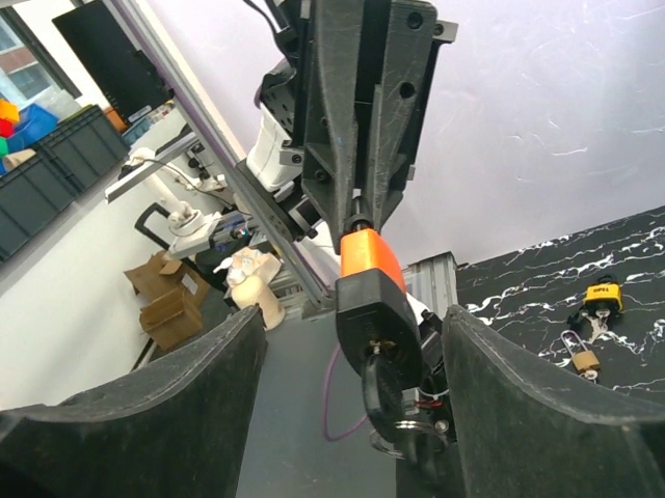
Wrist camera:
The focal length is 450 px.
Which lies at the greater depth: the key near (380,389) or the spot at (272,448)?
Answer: spot at (272,448)
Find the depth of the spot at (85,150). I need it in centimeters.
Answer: 270.7
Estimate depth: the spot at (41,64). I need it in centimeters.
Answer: 300.0
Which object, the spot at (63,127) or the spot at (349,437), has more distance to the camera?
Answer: spot at (63,127)
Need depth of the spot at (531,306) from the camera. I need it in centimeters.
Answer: 73.2
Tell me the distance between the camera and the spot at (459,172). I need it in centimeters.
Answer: 82.4
